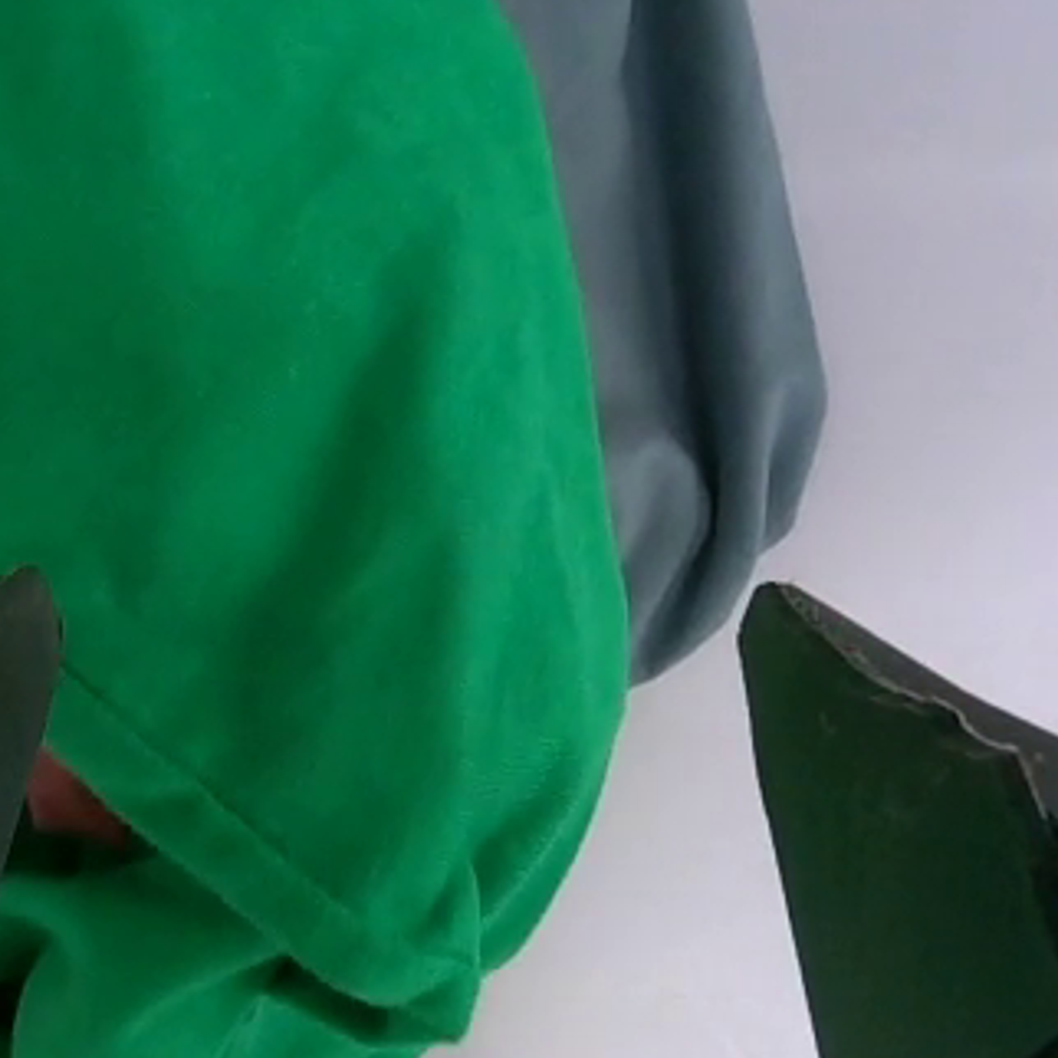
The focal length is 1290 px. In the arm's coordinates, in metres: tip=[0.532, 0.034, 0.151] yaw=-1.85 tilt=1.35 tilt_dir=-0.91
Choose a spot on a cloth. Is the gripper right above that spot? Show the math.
Cloth: pixel (21, 24)
Going straight down, the gripper lands at: (66, 591)
Offset right in the image ≈ -0.013 m
Offset up in the image ≈ 0.069 m
Image right, in the arm's axes = (cos(yaw), sin(yaw)) = (cos(-1.85), sin(-1.85)) = (-0.276, -0.961)
Image up, in the arm's axes = (-sin(yaw), cos(yaw)) = (0.961, -0.276)
Move = offset right × image right + offset up × image up = -0.013 × (-0.276, -0.961) + 0.069 × (0.961, -0.276) = (0.070, -0.007) m
Target = tip + move = (0.532, 0.034) + (0.070, -0.007) = (0.602, 0.027) m
Length of the move = √(0.070² + (-0.007)²) = 0.070 m
Lined up (within 0.02 m)? 0.070 ≥ 0.02, so no
